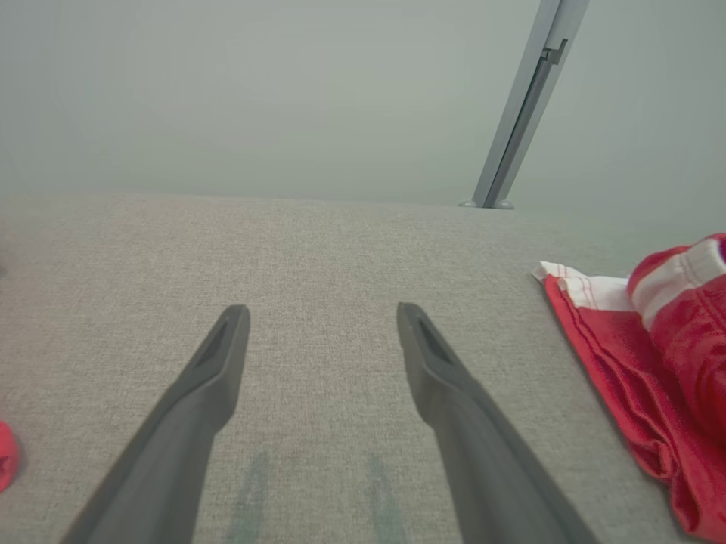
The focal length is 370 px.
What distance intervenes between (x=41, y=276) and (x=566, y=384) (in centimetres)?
32.3

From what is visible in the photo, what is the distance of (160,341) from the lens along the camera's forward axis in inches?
7.42

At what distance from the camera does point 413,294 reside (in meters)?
0.248

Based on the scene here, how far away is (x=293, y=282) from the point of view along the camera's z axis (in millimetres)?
244

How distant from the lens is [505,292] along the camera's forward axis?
10.42 inches

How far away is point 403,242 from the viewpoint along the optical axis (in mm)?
309

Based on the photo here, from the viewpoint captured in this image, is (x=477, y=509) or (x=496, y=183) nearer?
(x=477, y=509)

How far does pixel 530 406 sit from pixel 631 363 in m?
0.067

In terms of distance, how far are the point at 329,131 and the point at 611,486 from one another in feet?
1.824

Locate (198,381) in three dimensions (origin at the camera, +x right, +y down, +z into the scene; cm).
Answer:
(-3.4, 2.3, 7.4)

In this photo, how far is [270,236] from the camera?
294 millimetres

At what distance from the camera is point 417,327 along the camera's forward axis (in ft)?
0.305

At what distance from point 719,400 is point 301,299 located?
0.691 feet

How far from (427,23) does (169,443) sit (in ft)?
1.990

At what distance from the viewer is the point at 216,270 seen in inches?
9.61

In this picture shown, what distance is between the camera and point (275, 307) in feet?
0.726

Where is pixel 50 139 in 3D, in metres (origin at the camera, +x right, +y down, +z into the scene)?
(-0.473, -0.203, 0.518)

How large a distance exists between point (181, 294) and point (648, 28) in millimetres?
741

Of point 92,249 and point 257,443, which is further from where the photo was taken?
point 92,249

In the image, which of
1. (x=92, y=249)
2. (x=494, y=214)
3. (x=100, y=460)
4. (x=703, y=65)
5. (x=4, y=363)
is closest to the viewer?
(x=100, y=460)

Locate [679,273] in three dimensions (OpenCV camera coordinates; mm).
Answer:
(167, 1, 205)

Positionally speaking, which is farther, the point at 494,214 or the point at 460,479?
the point at 494,214

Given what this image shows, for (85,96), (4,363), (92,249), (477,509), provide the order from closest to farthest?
(477,509) < (4,363) < (92,249) < (85,96)
